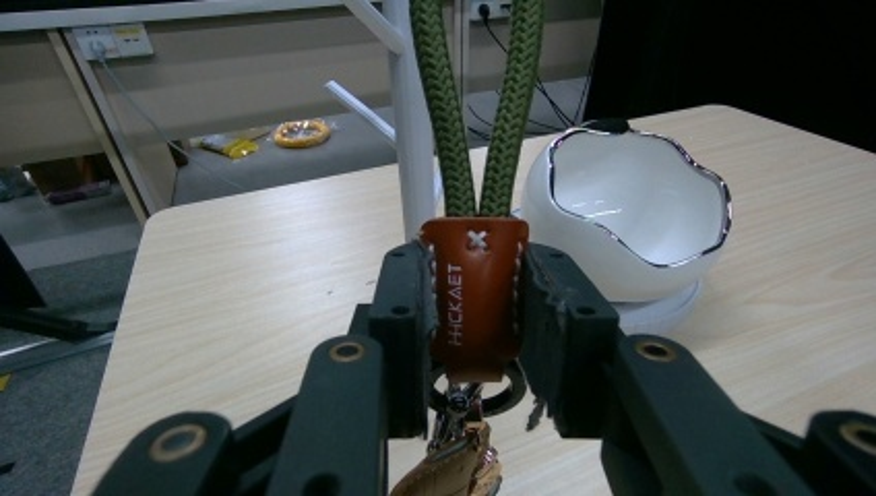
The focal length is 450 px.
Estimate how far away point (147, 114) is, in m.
1.30
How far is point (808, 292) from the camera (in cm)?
35.4
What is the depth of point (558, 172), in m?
0.33
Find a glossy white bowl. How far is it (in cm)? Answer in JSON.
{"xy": [631, 222], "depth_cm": 35.5}
